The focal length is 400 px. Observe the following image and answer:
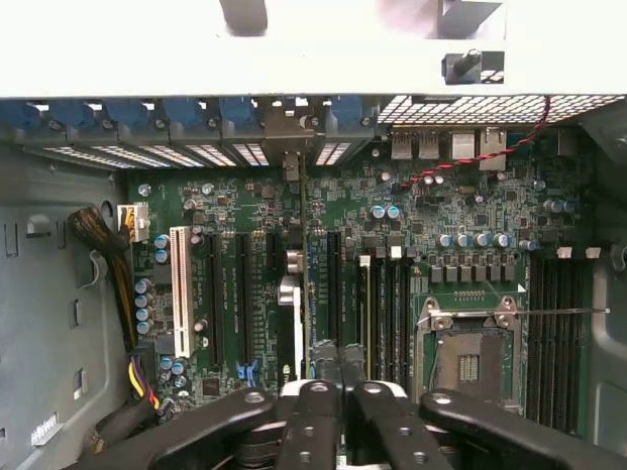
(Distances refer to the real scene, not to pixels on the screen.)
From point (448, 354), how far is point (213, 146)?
21.3 cm

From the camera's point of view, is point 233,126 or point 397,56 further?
point 233,126

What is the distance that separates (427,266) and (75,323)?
0.716ft

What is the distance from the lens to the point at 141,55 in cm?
11.5

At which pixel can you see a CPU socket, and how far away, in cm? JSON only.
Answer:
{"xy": [468, 360], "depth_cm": 28.1}

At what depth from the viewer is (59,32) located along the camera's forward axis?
0.11 meters

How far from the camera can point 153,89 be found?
0.383ft

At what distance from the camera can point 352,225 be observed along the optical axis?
273mm

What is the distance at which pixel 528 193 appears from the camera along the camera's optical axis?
27.7 cm

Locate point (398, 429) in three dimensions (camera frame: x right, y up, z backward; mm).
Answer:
(19, -43, -87)

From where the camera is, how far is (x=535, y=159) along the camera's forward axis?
0.904ft

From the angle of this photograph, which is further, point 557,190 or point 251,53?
point 557,190

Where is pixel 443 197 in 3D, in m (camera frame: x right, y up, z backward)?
(0.085, 0.025, -0.261)

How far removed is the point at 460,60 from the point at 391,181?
0.512ft

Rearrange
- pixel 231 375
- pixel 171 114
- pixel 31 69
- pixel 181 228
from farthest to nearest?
pixel 231 375 → pixel 181 228 → pixel 171 114 → pixel 31 69

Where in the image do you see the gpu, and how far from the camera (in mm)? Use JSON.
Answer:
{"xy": [299, 331], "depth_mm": 199}

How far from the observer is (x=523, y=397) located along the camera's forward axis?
285 mm

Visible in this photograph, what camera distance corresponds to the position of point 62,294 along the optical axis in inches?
7.84
